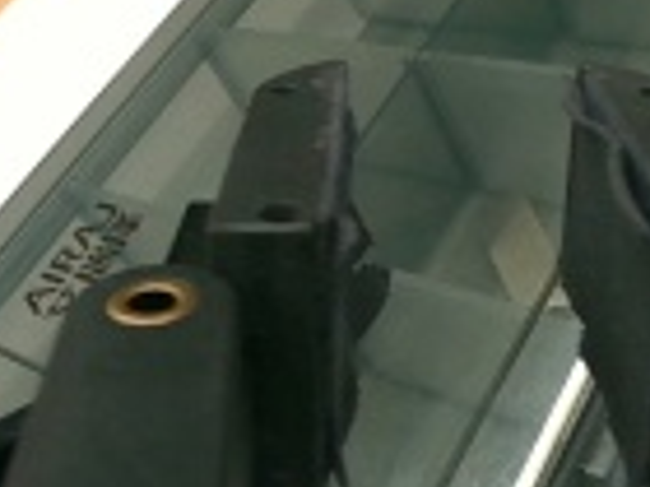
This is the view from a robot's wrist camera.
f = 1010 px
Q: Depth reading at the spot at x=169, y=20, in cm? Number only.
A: 23.6
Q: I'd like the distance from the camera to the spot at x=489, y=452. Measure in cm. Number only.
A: 13.2
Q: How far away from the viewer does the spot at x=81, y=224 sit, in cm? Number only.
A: 20.9
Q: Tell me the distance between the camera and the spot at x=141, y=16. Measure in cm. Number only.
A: 34.0
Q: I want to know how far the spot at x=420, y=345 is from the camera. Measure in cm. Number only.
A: 15.1
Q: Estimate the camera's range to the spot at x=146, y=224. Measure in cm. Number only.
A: 19.4
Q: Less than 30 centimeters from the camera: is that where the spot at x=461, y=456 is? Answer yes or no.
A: Yes.
